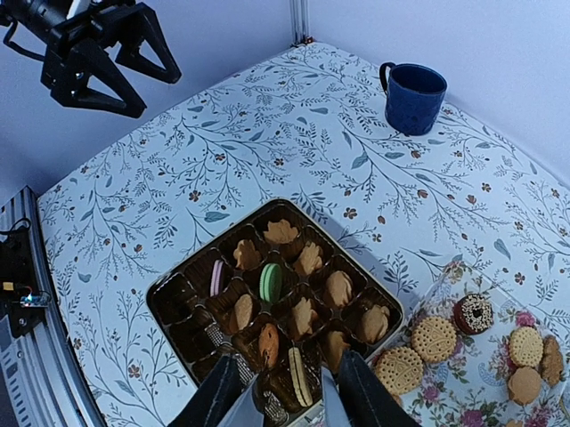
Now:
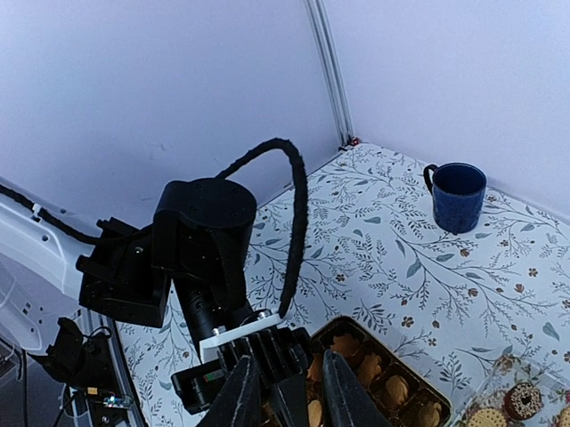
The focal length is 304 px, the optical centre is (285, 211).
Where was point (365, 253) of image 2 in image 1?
[308, 141]
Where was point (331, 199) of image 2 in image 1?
[277, 88]
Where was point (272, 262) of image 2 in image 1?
[207, 144]
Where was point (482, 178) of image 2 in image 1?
[442, 82]
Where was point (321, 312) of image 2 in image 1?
[256, 195]
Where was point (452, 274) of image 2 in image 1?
[402, 172]
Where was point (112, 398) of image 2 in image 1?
[29, 297]
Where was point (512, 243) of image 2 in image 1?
[466, 155]
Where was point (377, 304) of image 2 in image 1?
[317, 192]
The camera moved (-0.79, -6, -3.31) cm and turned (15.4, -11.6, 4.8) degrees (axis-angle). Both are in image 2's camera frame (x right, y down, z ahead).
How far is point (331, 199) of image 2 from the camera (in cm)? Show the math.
In image 1: (277, 88)
Lens distortion: too large to triangulate
Depth ≈ 60.7 cm
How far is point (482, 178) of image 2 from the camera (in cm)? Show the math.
In image 1: (442, 82)
Lens distortion: too large to triangulate
Depth ≈ 40.4 cm
